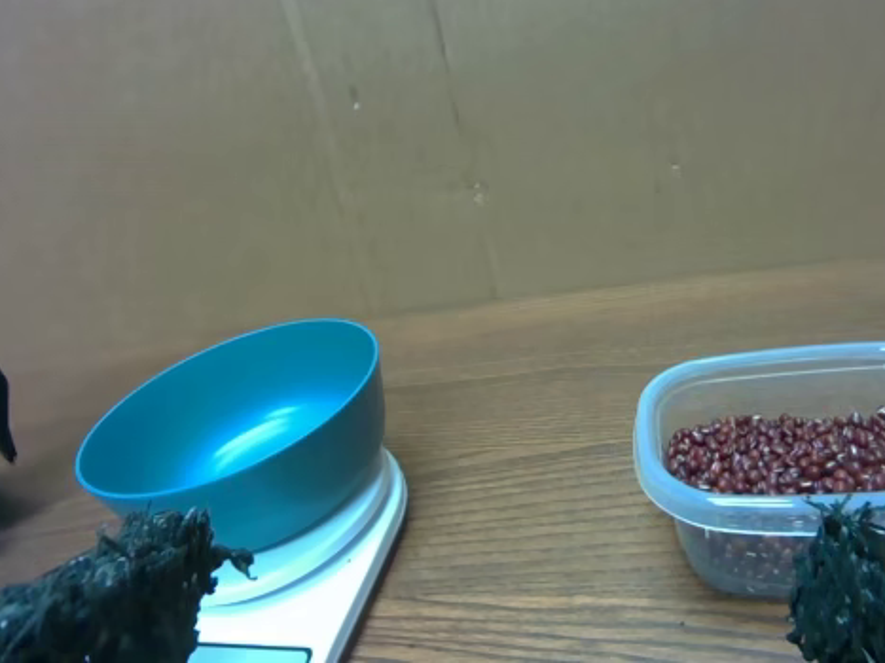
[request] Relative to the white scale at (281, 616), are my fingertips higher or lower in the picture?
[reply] higher
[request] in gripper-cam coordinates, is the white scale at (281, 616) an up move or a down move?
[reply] down
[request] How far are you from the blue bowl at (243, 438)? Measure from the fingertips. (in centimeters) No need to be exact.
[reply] 36
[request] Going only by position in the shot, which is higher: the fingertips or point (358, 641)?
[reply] the fingertips
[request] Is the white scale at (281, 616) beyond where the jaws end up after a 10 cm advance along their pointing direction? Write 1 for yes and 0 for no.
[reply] 1
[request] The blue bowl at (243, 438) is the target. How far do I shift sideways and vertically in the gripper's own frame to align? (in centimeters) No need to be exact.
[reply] left: 18, then down: 17
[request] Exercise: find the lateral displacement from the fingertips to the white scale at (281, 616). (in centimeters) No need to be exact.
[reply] left: 12
